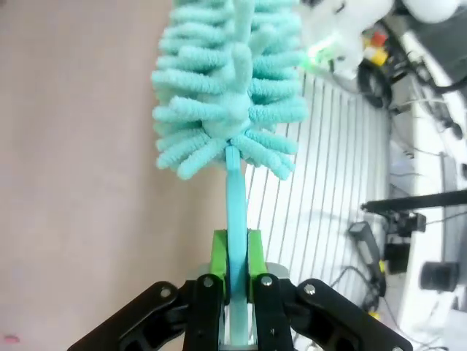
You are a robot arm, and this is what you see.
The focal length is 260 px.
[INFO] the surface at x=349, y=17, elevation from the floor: 1 inch
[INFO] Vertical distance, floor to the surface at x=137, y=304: 7 inches
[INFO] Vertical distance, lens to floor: 11 inches
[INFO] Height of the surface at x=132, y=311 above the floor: 8 inches
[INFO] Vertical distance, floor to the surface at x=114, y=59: 0 inches
